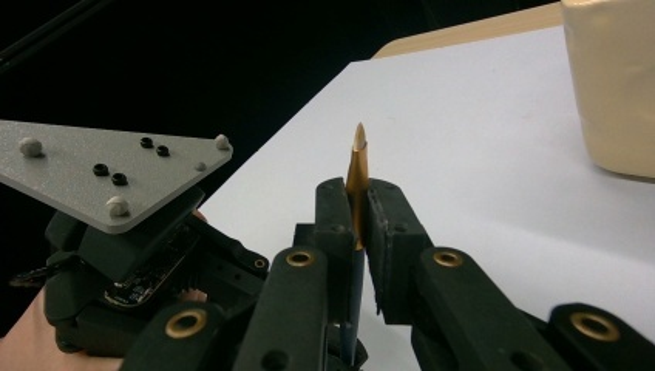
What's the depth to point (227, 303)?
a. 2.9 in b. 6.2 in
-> b
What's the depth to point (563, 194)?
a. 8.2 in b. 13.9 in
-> a
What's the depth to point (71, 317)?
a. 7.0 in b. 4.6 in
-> b
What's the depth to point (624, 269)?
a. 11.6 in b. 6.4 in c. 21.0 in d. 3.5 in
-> b
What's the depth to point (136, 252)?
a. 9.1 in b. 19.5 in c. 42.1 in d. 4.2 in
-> d
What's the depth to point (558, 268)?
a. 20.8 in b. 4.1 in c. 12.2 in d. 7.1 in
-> d
